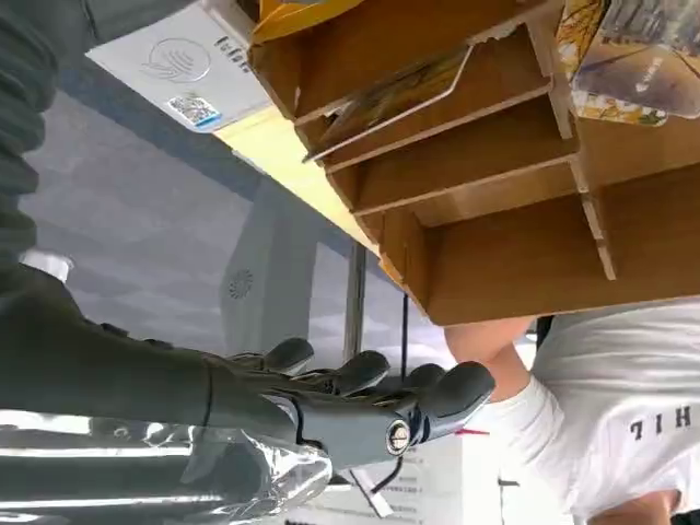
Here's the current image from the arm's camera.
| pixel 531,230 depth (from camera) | 10 inches. |
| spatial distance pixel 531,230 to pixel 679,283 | 3 inches. |
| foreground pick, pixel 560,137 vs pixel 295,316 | Pixel 560,137. |
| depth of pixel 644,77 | 7 inches. |
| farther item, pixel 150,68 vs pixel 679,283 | Pixel 150,68. |
